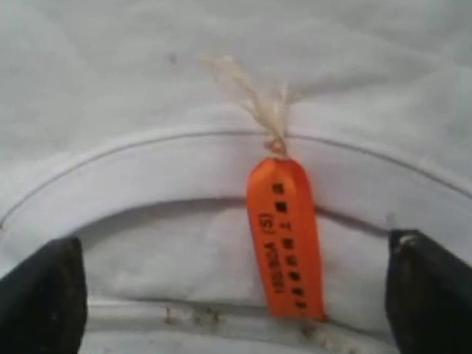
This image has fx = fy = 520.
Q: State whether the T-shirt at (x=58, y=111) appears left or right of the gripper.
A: Left.
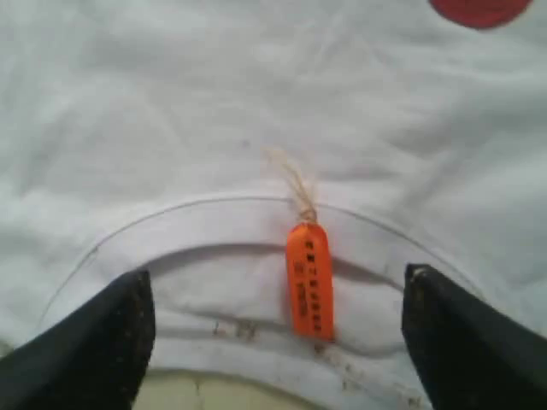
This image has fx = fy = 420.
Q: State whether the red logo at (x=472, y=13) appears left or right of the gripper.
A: Right.
